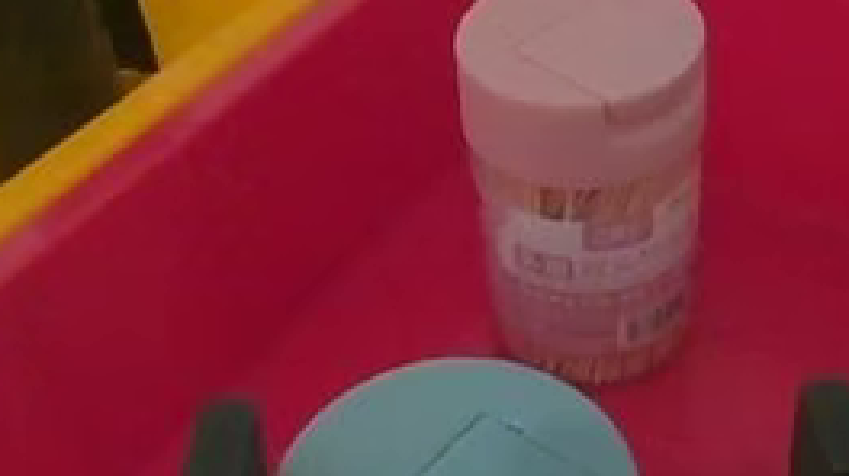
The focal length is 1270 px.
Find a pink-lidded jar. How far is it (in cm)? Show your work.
Position in the image: (583, 82)
Endpoints: (477, 175), (699, 175)
Size in the image = 699 - 477 = 222 px
Actual size ~ 4.4 cm
Distance = focal length * actual size / size in the image = 1270 * 4.4 / 222 = 25.2 cm
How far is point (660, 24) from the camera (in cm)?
24.7
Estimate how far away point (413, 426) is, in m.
0.173
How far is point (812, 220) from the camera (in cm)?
31.2
